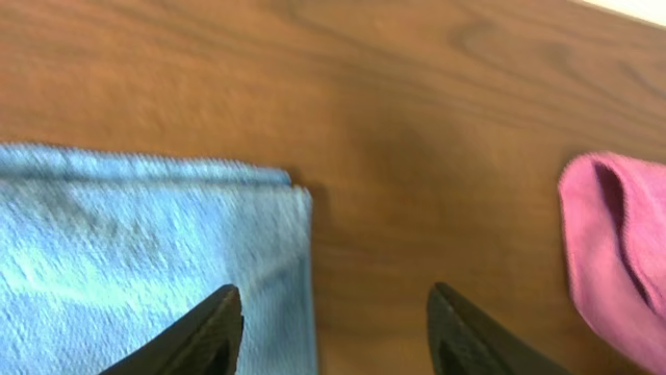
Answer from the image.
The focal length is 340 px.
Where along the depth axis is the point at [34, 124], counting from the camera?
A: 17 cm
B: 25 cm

A: 17 cm

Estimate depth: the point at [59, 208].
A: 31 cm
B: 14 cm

B: 14 cm

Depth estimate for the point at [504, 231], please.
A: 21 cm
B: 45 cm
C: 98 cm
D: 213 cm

A: 21 cm

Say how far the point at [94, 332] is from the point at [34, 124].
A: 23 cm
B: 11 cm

B: 11 cm

